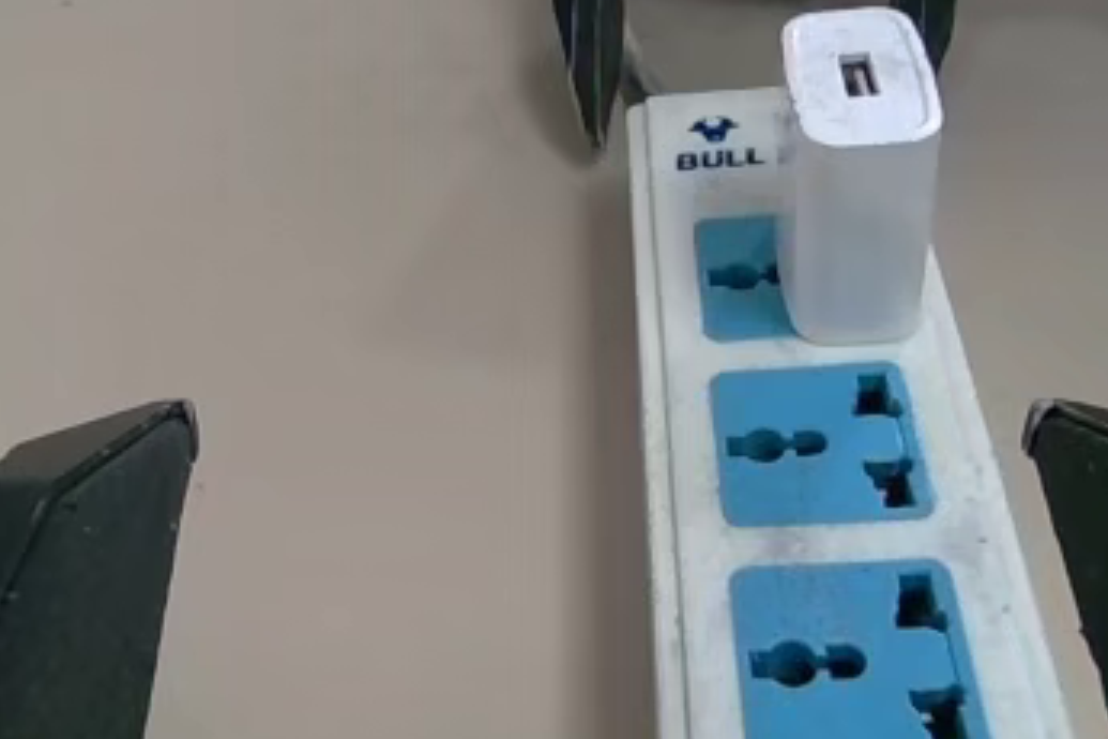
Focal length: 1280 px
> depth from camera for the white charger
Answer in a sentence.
The depth is 19.8 centimetres.
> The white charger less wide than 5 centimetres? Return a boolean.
True
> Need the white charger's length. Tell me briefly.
close to 5.7 centimetres
